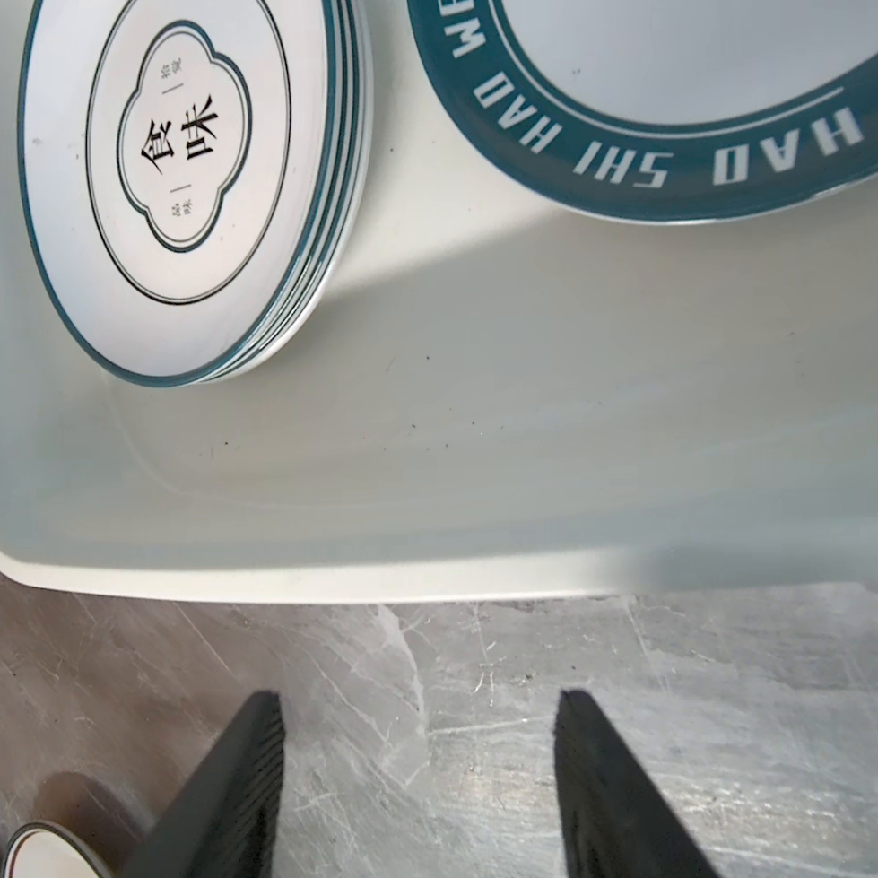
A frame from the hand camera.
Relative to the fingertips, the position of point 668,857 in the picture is lower.
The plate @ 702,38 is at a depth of 164 millimeters.
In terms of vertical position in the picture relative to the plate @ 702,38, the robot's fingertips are further down.
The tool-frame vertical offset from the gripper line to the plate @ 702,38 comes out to 91 millimeters up.
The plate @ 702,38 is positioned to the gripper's right.
